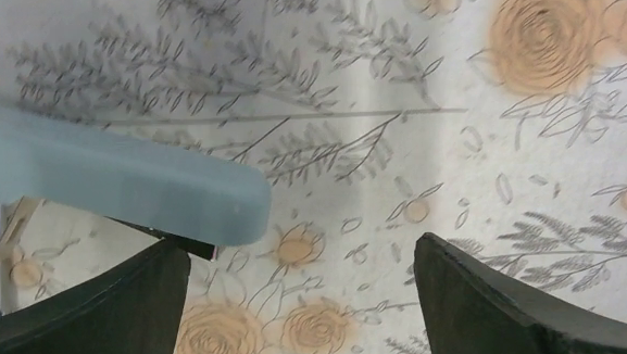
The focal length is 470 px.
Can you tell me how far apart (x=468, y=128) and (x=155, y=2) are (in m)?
0.117

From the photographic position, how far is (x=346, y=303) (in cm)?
19.1

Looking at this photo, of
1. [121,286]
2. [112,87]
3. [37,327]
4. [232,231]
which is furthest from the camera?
[112,87]

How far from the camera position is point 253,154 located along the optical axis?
0.170 meters

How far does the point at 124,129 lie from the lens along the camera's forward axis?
0.535 ft

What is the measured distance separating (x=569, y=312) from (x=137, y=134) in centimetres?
14.0

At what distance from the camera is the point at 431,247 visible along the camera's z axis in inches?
5.21

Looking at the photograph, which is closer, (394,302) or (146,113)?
(146,113)

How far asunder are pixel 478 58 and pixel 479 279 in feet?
0.308

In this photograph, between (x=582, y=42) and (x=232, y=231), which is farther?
(x=582, y=42)

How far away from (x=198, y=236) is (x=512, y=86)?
123 mm

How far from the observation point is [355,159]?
0.174 meters

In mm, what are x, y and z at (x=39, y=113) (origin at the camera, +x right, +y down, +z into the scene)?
(-94, -22, 159)

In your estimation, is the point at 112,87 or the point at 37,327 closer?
the point at 37,327

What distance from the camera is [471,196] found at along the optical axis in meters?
0.182

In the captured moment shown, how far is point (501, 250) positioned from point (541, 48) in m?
0.078

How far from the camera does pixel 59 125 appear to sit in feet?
0.442

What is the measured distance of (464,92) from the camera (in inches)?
6.70

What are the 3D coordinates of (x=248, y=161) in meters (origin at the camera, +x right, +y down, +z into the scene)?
(-0.024, -0.006, 0.170)

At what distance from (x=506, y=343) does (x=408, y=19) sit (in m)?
0.115

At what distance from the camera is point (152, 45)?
0.156 metres

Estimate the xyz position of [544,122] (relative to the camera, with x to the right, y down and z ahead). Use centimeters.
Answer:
(8.6, -2.0, 17.6)

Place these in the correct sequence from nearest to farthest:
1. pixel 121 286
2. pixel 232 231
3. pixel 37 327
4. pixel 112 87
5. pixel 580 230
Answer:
pixel 37 327, pixel 121 286, pixel 232 231, pixel 112 87, pixel 580 230
